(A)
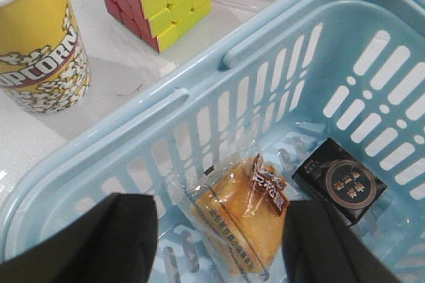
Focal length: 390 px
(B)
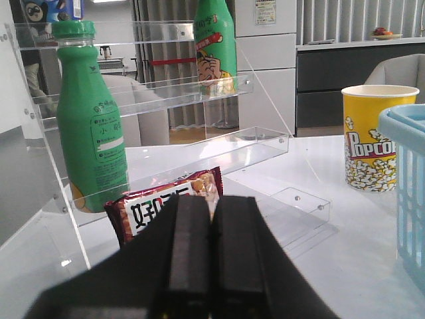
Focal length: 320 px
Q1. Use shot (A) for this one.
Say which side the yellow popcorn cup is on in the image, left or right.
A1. left

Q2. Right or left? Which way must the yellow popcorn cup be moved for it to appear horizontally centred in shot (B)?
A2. left

